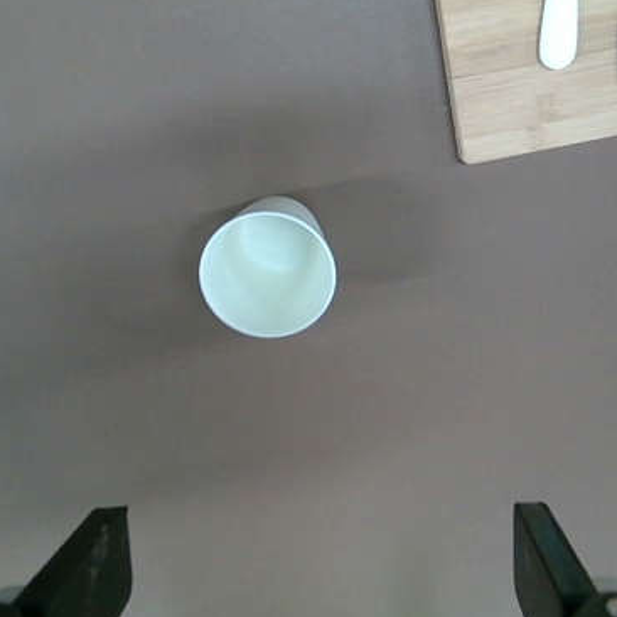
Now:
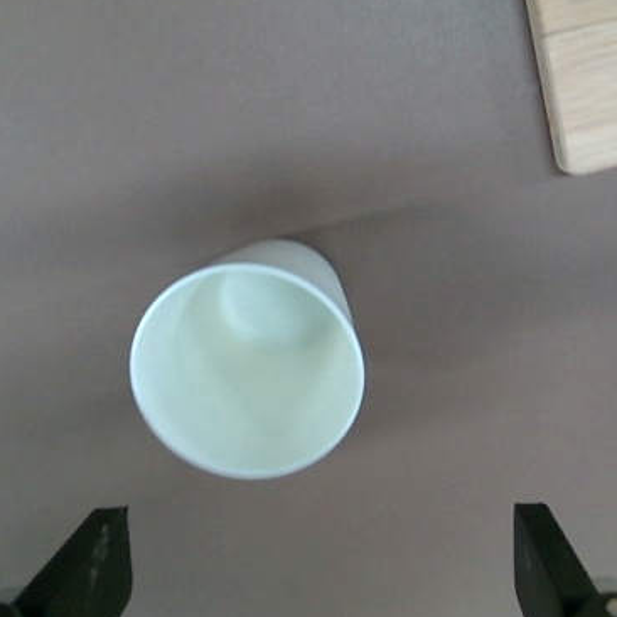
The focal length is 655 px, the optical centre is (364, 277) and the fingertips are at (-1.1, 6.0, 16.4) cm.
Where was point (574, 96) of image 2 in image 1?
[468, 116]
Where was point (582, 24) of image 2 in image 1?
[475, 73]
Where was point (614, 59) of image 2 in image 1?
[493, 95]
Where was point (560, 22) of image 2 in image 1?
[462, 71]
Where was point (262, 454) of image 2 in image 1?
[269, 325]
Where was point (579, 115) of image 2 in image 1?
[471, 127]
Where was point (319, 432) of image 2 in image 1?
[306, 312]
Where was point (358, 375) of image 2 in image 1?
[332, 277]
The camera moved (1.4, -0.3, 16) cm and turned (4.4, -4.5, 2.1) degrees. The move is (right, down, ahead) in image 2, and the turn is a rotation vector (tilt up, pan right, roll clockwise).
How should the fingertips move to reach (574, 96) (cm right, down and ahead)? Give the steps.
Match in image 1: (468, 116)
Lens distortion: small
With the camera's turn undone = (468, 116) rotated by (-4.4, 4.5, -2.1) degrees = (514, 162)
Shift in y = 162 - 96 = 66 px
Pixels from centre = 162 - 277 = -115 px
Depth = (focal length * move down - pixels from centre * move ahead) / shift = (655 * (-0.3) - (-115) * 16) / 66 = (-196.5 - (-1840)) / 66 = 1643.5 / 66 = 24.9 cm
Right of the camera = (x - centre x) * depth / focal length = (574 - 364) * 24.9 / 655 = 8.0 cm
Down from the camera = (y - centre y) * depth / focal length = (96 - 277) * 24.9 / 655 = -6.9 cm
Offset = (right, down, depth) - fingertips = (8.0, -6.9, 24.9) - (-1.1, 6.0, 16.4) = (9.1, -12.9, 8.5) cm
Between the fingers? no
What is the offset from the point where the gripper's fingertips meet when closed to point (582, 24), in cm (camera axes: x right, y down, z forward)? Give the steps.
Match in image 1: (475, 73)
Lens distortion: small
With the camera's turn undone = (475, 73) rotated by (-4.4, 4.5, -2.1) degrees = (519, 119)
Shift in y = 119 - 24 = 95 px
Pixels from centre = 119 - 277 = -158 px
Depth = (focal length * move down - pixels from centre * move ahead) / shift = (655 * (-0.3) - (-158) * 16) / 95 = (-196.5 - (-2528)) / 95 = 2331.5 / 95 = 24.5 cm
Right of the camera = (x - centre x) * depth / focal length = (582 - 364) * 24.5 / 655 = 8.2 cm
Down from the camera = (y - centre y) * depth / focal length = (24 - 277) * 24.5 / 655 = -9.5 cm
Offset = (right, down, depth) - fingertips = (8.2, -9.5, 24.5) - (-1.1, 6.0, 16.4) = (9.3, -15.5, 8.1) cm
Between the fingers? no
